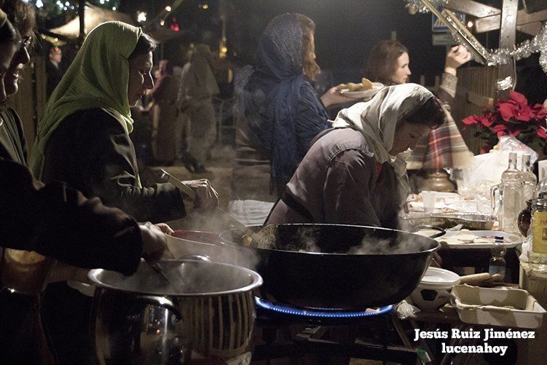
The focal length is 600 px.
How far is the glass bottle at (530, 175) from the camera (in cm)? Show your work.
Edge pixels: (527, 154), (530, 200)
Physical size ≈ 30.2 cm
Apparent size = √((530 - 527)² + (200 - 154)²) = 46 px
Distance = focal length · physical size / apparent size = 600 · 30.2 / 46 = 393.9 cm
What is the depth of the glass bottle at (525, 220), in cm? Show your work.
Edge pixels: (530, 199), (524, 237)
Physical size ≈ 22.6 cm
Apparent size = √((530 - 524)² + (237 - 199)²) = 38 px
Distance = focal length · physical size / apparent size = 600 · 22.6 / 38 = 356.8 cm
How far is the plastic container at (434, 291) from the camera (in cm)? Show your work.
Edge pixels: (448, 270), (421, 309)
Physical size ≈ 19.4 cm
Apparent size = √((448 - 421)² + (309 - 270)²) = 47 px
Distance = focal length · physical size / apparent size = 600 · 19.4 / 47 = 247.7 cm
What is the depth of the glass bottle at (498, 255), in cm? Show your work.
Edge pixels: (502, 236), (501, 279)
Physical size ≈ 22.5 cm
Apparent size = √((502 - 501)² + (279 - 236)²) = 43 px
Distance = focal length · physical size / apparent size = 600 · 22.5 / 43 = 314.0 cm
